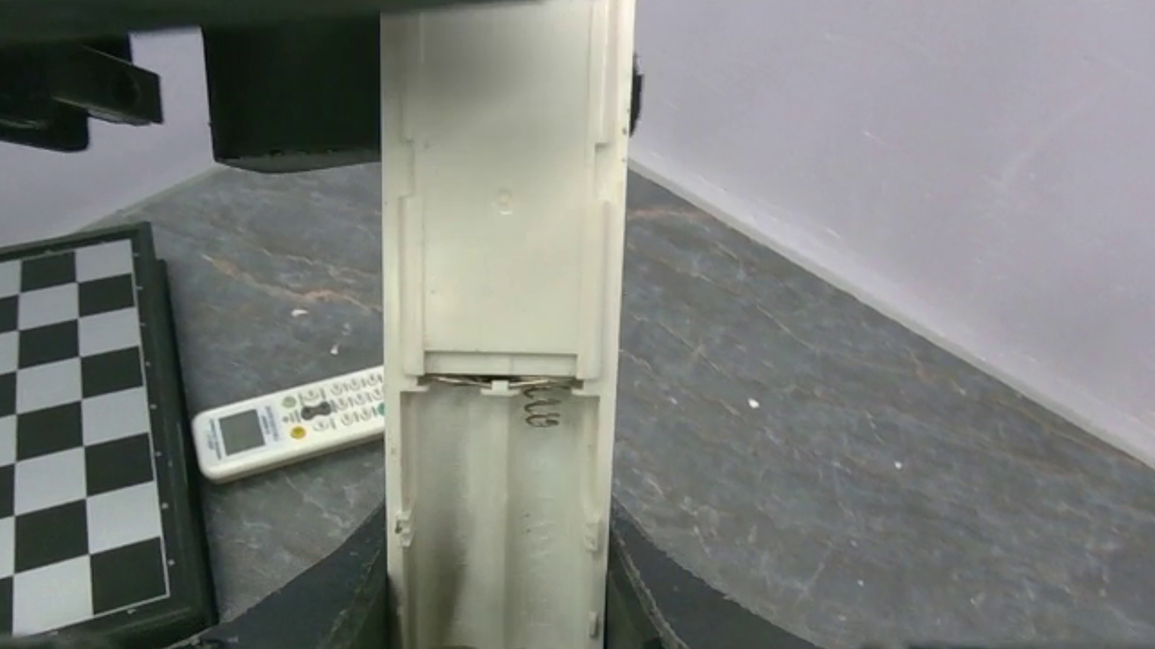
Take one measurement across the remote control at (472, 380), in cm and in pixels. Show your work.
Real size ≈ 2.9 cm
Endpoints: (382, 378), (616, 384)
Apparent size = √((616 − 382)² + (384 − 378)²) = 234 px
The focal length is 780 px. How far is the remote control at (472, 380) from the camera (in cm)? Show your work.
Depth = focal length × real size ÷ apparent size = 780 × 2.9 ÷ 234 = 9.7 cm
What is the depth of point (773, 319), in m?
0.58
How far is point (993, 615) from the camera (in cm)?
43.7
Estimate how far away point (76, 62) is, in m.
0.12
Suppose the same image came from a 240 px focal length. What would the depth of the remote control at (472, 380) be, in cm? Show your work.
Depth = focal length × real size ÷ apparent size = 240 × 2.9 ÷ 234 = 3.0 cm
